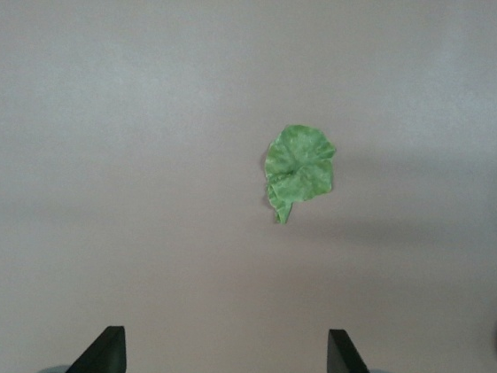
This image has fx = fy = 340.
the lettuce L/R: Right
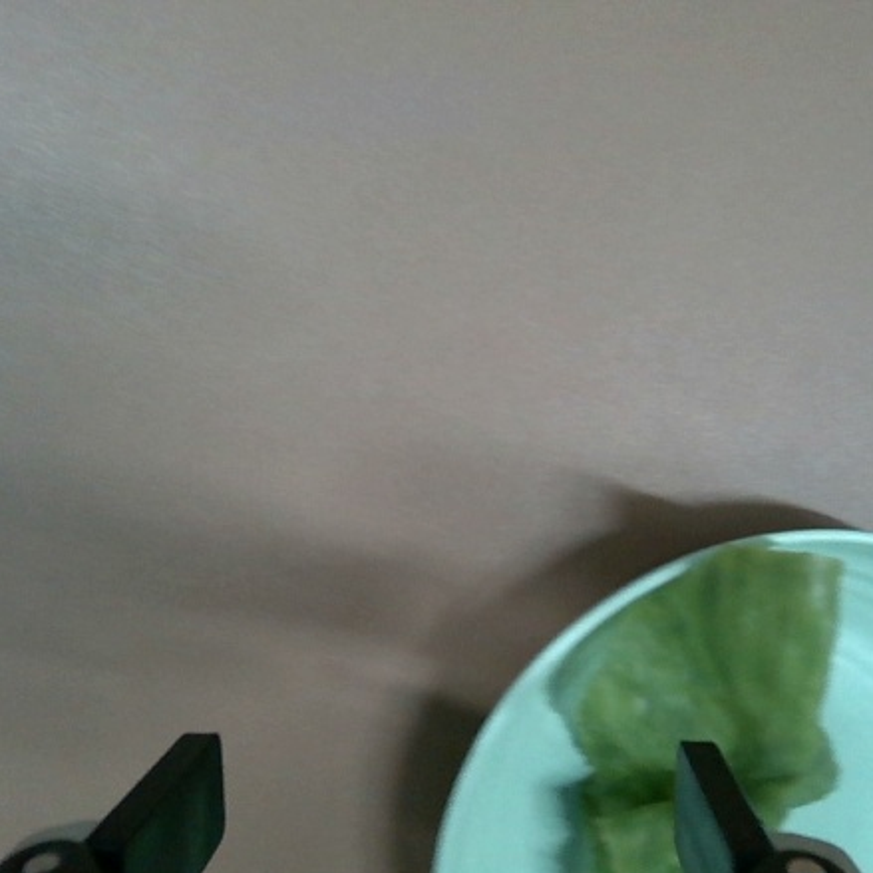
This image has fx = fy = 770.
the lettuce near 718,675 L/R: Right
